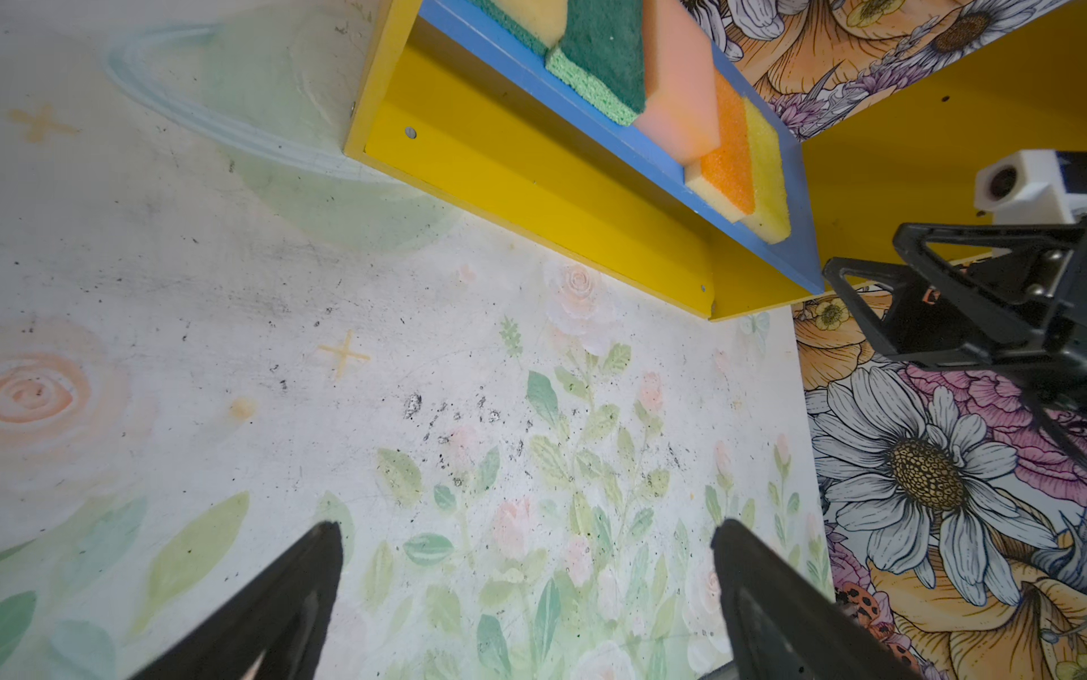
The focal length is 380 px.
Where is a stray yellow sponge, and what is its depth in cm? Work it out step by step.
Location: (767, 220)
Edges: (749, 101), (768, 242)
Span in the image = √((768 − 749)² + (242 − 101)²) = 142 px
Physical span ≈ 12.7 cm
Distance from the camera = focal length × physical span / span in the image = 380 × 12.7 / 142 = 34.0 cm
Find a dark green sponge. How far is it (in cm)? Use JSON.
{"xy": [598, 58], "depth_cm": 22.4}
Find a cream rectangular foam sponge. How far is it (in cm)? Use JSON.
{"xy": [677, 121], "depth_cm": 26.3}
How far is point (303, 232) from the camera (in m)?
0.263
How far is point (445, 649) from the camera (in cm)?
26.5
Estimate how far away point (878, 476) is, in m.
0.671
